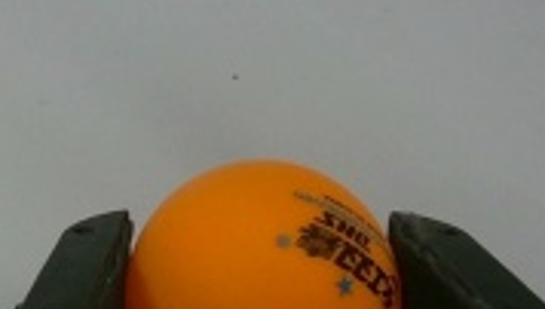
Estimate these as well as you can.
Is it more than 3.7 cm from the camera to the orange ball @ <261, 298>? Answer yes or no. Yes.
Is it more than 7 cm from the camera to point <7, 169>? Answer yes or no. Yes.
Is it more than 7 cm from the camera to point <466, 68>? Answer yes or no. Yes.
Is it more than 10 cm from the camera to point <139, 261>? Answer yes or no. No.
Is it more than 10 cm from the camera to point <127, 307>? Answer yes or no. No.
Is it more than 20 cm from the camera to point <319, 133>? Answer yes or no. No.
